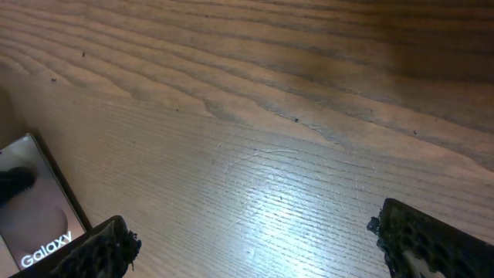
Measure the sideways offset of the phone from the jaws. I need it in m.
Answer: left: 0.236
